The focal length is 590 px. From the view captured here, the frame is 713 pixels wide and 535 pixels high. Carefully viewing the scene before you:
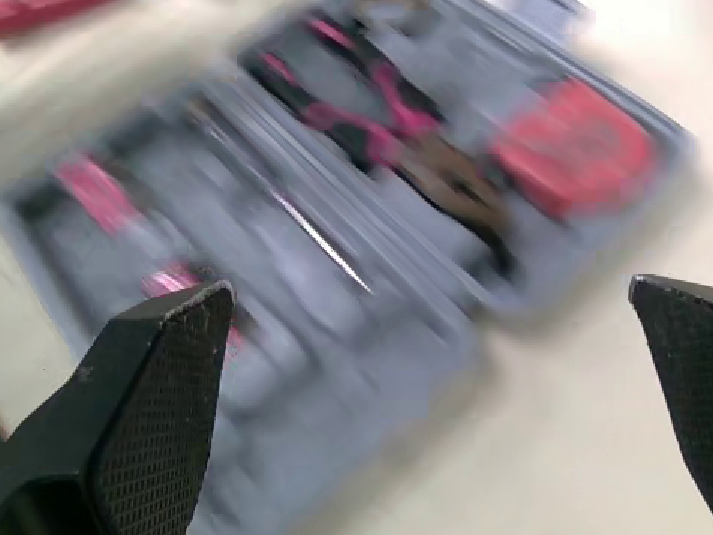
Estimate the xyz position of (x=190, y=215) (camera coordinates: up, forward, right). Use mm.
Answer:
(23, 265, -74)

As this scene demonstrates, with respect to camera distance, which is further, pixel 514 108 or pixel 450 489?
pixel 514 108

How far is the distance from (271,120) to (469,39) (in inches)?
4.34

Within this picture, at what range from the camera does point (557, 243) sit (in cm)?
22.9

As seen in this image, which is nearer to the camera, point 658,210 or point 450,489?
point 450,489

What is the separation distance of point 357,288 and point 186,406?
0.15 m

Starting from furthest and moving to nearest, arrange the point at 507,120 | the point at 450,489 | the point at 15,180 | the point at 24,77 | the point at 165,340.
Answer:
the point at 24,77
the point at 15,180
the point at 507,120
the point at 450,489
the point at 165,340

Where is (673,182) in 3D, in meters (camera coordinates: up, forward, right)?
(0.036, 0.244, 0.135)

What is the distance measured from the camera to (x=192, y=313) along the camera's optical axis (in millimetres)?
86

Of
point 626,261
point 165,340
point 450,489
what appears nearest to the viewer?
point 165,340

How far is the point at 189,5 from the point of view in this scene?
1.157ft

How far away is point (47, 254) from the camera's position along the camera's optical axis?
26.6 cm

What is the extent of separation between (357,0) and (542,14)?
102 millimetres

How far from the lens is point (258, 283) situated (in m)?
0.24

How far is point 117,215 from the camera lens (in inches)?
10.40

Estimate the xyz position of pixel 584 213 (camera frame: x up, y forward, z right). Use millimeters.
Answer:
(21, 232, 91)

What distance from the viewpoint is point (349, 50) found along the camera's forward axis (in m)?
0.30

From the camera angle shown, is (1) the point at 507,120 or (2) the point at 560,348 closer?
(2) the point at 560,348

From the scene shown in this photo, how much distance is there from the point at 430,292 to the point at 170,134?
0.16m

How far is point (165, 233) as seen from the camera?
256 mm

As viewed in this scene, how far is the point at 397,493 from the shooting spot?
0.20 meters

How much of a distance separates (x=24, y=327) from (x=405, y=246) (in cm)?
16.7

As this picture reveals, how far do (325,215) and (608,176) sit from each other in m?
0.12
